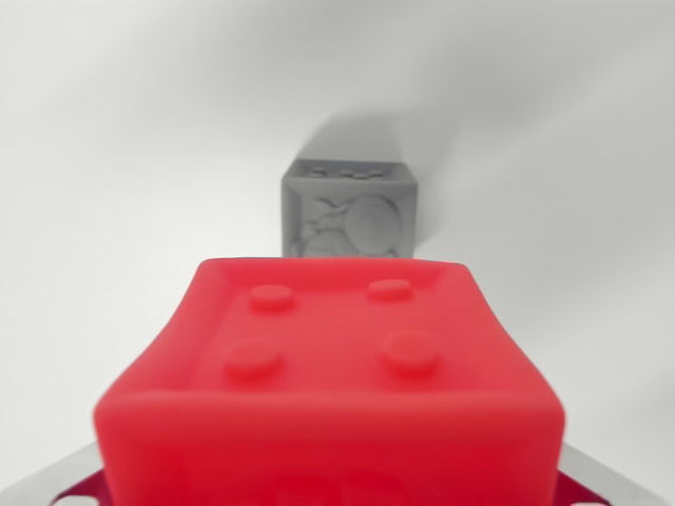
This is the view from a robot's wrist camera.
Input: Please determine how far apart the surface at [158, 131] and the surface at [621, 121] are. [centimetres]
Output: around 21.5 cm
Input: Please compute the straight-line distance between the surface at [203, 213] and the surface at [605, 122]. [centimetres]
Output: around 19.5 cm
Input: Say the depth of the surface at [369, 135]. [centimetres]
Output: around 25.1 cm
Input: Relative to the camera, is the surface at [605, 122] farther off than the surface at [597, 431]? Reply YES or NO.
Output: NO
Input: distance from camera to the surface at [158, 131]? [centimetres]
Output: around 25.1 cm
